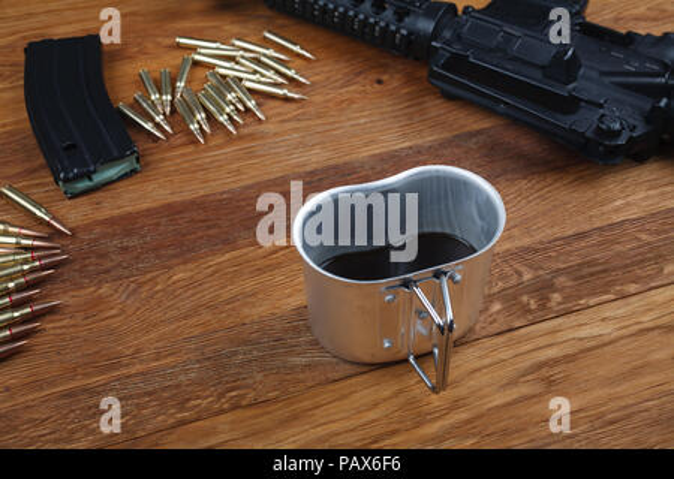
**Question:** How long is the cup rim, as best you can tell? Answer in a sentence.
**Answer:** It's 0.132 metres long.

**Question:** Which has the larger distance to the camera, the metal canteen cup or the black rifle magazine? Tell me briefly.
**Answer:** The black rifle magazine, I'd say.

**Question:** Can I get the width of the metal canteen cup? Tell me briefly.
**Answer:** Something like 0.129 metres.

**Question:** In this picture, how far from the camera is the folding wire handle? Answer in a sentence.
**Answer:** It's roughly 0.672 metres from the lens.

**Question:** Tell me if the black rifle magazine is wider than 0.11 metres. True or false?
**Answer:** false

